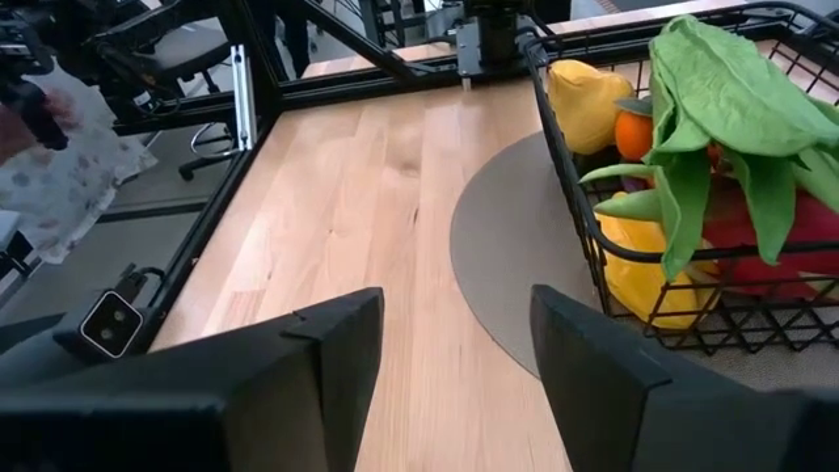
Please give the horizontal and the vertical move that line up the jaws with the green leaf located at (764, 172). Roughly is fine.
right by 0.14 m, up by 0.02 m
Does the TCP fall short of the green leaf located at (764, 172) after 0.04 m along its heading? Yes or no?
yes
